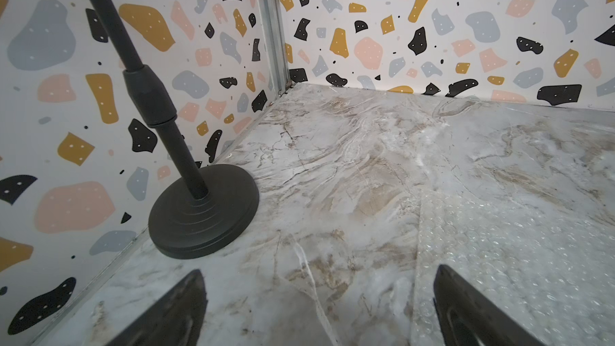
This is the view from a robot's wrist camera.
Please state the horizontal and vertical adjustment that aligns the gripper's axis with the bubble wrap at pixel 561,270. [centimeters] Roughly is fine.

Right 20 cm, down 8 cm

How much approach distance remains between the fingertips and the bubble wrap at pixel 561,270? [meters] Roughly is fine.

0.06 m

